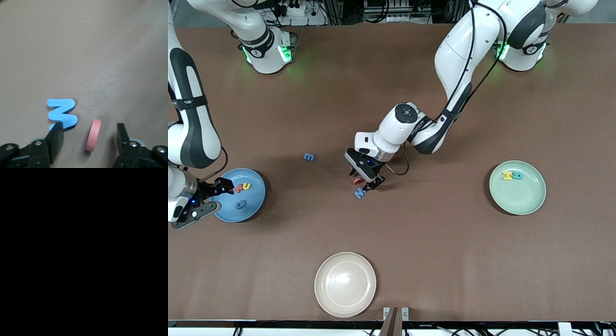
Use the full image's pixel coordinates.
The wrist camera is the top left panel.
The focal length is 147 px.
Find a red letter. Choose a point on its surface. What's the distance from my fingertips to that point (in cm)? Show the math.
Where the fingertips would meet: pixel (89, 134), depth: about 16.4 cm
Red letter: pixel (93, 134), depth: about 13.4 cm
Forward = object depth - fingertip depth = 13.4 - 16.4 = -3.0 cm
Right of the fingertips: about 0.5 cm
Down from the fingertips: about -1.1 cm
Straight-line distance = sqrt(forward^2 + right^2 + down^2) = sqrt((-3.0)^2 + 0.5^2 + (-1.1)^2) = 3.2 cm
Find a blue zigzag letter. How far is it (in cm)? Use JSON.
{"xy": [62, 114], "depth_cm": 16.3}
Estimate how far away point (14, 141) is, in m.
0.153
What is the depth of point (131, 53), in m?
0.219
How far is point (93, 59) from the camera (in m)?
0.208
